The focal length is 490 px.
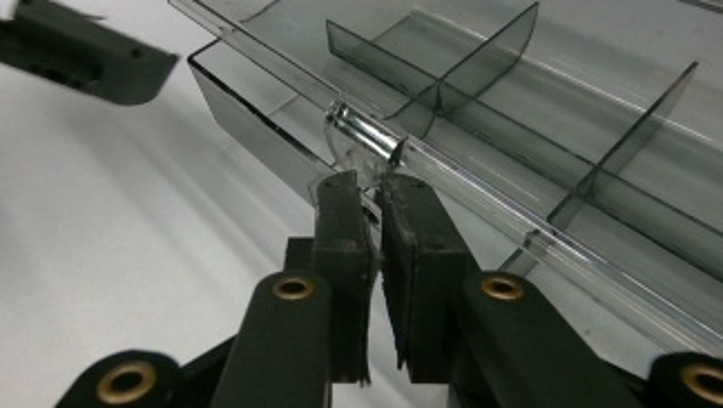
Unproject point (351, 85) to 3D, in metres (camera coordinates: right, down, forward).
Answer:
(-0.005, -0.050, 0.205)

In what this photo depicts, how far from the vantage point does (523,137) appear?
0.523ft

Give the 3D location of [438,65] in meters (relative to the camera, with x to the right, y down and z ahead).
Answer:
(0.033, -0.060, 0.212)

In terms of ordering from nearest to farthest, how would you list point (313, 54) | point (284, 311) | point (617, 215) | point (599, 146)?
point (284, 311) → point (617, 215) → point (599, 146) → point (313, 54)

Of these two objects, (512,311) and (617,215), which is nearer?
(512,311)

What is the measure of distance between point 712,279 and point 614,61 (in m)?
0.091

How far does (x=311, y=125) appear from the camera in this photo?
198 mm

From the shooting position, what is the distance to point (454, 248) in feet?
0.235

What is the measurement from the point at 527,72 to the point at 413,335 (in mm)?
161

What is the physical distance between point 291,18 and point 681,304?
0.522 ft

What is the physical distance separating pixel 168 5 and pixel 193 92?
8.3 centimetres

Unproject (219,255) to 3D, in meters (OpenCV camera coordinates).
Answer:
(-0.050, 0.018, 0.169)

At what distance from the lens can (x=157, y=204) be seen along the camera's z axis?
184 mm

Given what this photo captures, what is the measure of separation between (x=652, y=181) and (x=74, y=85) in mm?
183

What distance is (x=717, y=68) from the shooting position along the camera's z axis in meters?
0.165

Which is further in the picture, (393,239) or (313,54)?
(313,54)

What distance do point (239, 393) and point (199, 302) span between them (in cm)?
11.7

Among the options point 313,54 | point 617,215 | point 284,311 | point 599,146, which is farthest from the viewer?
point 313,54

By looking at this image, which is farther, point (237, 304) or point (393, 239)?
point (237, 304)

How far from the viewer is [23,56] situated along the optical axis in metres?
0.113

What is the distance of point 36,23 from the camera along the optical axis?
4.26 inches

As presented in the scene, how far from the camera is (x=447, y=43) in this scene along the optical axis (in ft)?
0.723

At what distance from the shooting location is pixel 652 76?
0.611 feet
